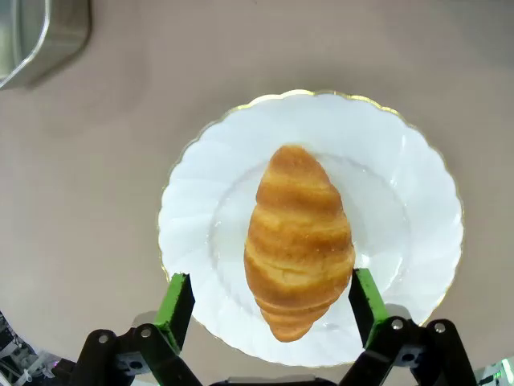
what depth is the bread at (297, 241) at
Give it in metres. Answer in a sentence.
The bread at (297, 241) sits 0.153 metres from the camera.

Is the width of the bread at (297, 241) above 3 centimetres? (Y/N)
Y.

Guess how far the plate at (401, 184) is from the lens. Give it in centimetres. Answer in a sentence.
Measured from the camera, the plate at (401, 184) is 16.4 centimetres away.

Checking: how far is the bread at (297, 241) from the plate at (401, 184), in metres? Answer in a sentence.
distance from the bread at (297, 241) to the plate at (401, 184) is roughly 0.075 metres

